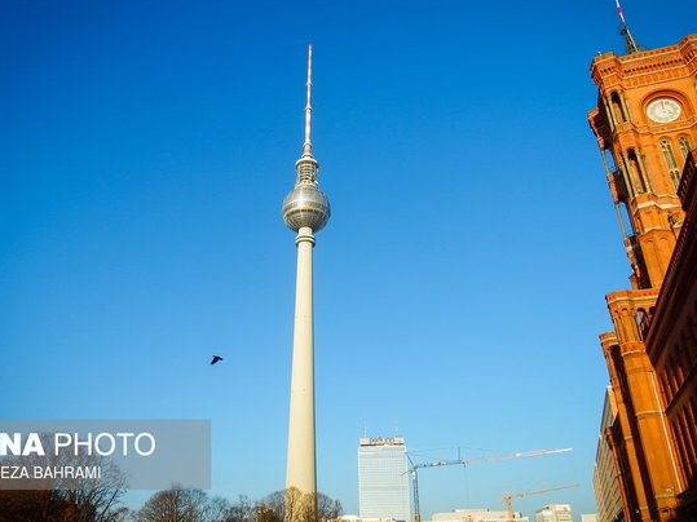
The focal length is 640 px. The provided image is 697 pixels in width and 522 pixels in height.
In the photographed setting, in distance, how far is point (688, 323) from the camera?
3622cm

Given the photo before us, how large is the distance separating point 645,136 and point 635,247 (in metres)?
10.8

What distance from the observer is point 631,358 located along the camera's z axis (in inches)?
1922

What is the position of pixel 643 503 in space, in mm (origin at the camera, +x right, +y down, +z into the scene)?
(23520, 19365, 51276)

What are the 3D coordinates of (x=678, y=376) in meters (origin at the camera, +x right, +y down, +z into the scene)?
(21.18, 7.44, 41.35)

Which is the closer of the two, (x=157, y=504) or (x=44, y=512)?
(x=44, y=512)

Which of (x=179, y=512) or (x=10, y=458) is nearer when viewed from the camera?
(x=10, y=458)

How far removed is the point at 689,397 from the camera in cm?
3808

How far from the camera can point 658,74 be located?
198 feet

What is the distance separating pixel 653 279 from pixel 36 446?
176ft

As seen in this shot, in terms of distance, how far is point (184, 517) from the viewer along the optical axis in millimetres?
72892

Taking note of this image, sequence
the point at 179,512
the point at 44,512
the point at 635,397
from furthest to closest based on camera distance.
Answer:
the point at 179,512
the point at 44,512
the point at 635,397

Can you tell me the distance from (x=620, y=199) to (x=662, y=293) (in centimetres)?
2630

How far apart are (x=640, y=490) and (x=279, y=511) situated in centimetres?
4450

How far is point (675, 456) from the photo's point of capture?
4461cm

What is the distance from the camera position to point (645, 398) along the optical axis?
47.3 metres

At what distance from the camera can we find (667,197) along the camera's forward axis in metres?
55.3

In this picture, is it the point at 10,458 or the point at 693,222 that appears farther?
the point at 10,458

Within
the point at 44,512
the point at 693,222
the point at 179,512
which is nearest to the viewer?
the point at 693,222

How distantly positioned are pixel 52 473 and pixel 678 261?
179 feet

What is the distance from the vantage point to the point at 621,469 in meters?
65.7

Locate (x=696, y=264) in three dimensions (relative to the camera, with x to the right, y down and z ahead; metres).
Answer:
(17.41, 0.16, 32.24)

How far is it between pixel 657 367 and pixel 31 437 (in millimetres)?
48690
